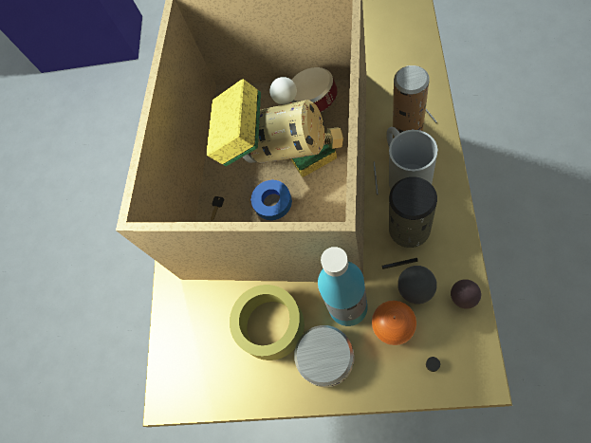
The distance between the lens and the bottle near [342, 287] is 61.3 cm.
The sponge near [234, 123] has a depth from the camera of 69.1 cm.
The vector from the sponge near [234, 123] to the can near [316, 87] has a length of 22.0 cm.
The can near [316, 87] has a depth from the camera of 85.2 cm.
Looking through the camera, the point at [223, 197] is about 88.4 cm away.
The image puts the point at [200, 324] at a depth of 80.5 cm.
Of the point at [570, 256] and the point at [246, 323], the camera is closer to the point at [246, 323].
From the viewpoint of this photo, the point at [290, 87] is 73.7 cm away.
